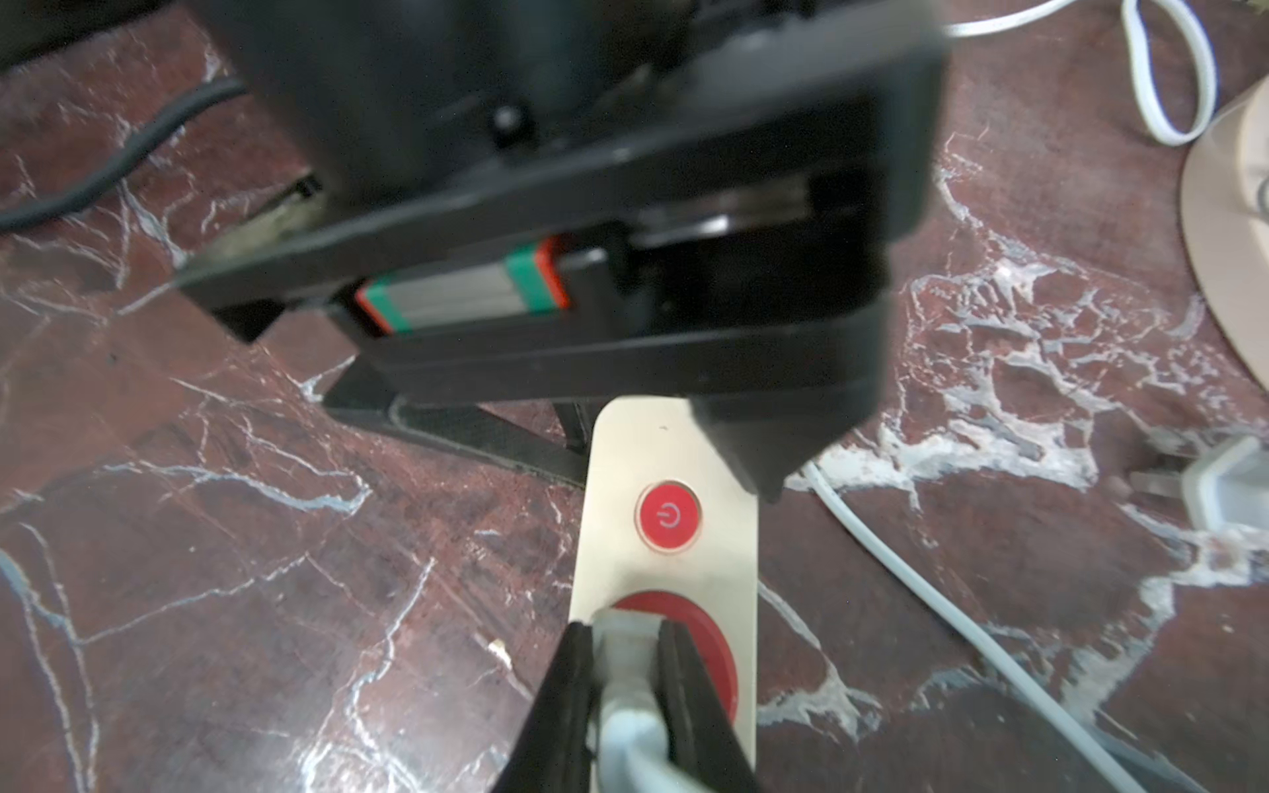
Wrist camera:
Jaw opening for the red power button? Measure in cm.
Close to 1.6 centimetres.
